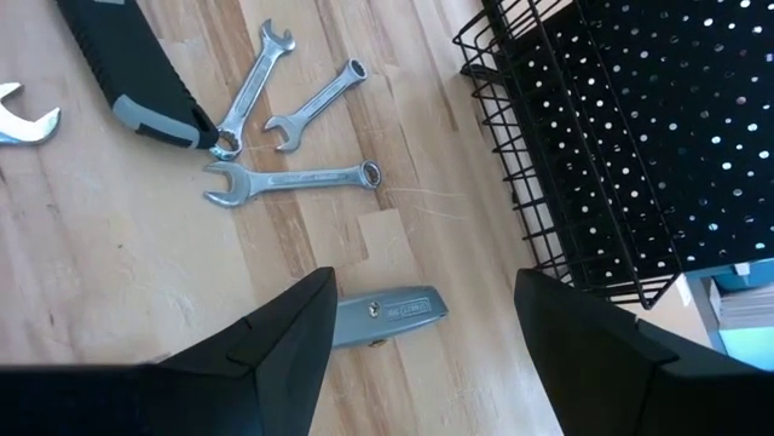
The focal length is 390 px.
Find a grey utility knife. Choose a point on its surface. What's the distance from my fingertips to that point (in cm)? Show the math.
Where the fingertips would meet: at (430, 287), depth ~ 10.9 cm
Grey utility knife: at (387, 314), depth ~ 24.4 cm
Forward = object depth - fingertip depth = 24.4 - 10.9 = 13.5 cm
Right of the fingertips ~ -1.3 cm
Down from the fingertips ~ 4.0 cm
Total distance = sqrt(forward**2 + right**2 + down**2) = sqrt(13.5**2 + (-1.3)**2 + 4.0**2) = 14.1 cm
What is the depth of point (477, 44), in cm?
48.3
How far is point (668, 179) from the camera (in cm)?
38.2
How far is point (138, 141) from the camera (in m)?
0.190
